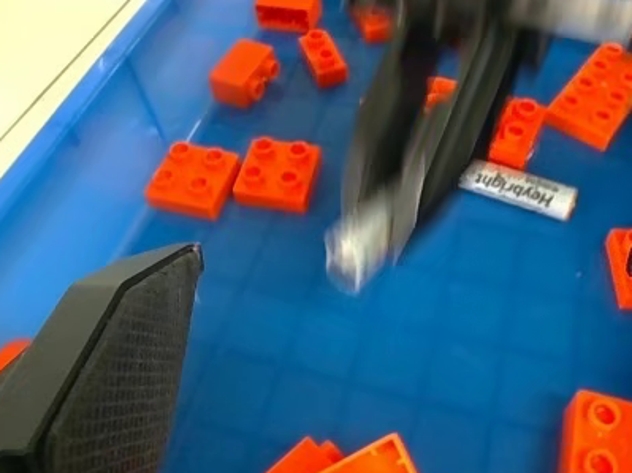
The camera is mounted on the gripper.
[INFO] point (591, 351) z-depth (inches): 8.2
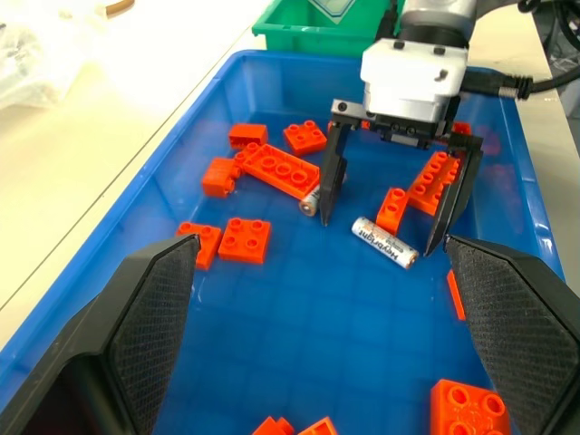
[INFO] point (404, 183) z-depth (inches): 10.9
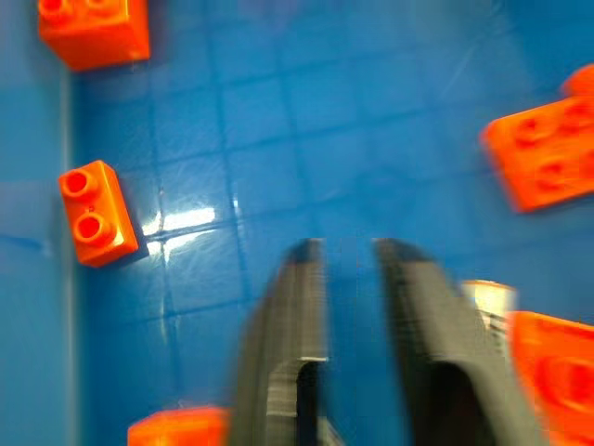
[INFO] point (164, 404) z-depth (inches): 4.6
